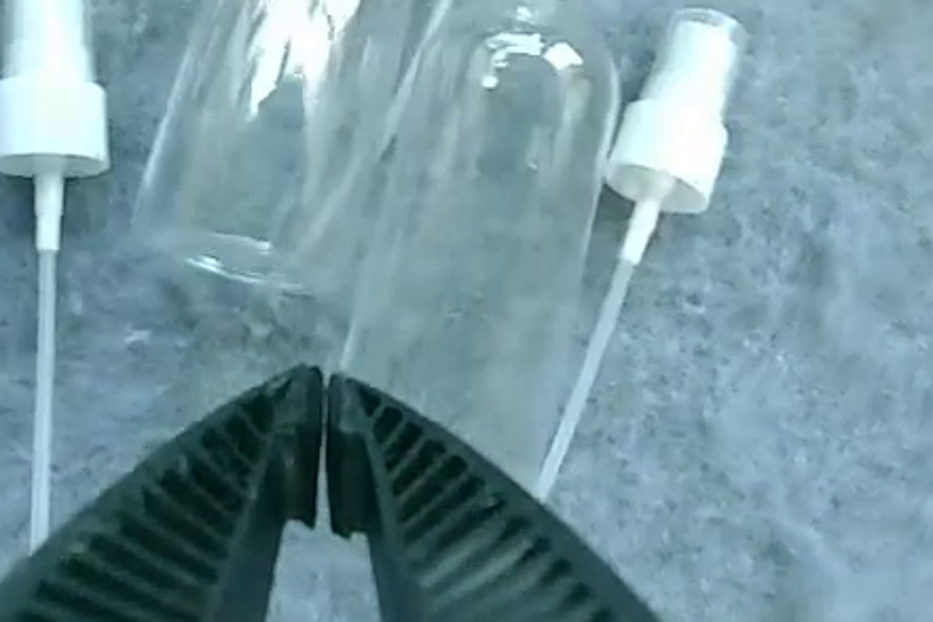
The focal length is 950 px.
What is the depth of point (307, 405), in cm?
12.5
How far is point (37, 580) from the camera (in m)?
0.087
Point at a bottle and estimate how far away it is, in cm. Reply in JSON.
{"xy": [470, 282], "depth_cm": 21.0}
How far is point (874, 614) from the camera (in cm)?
20.7
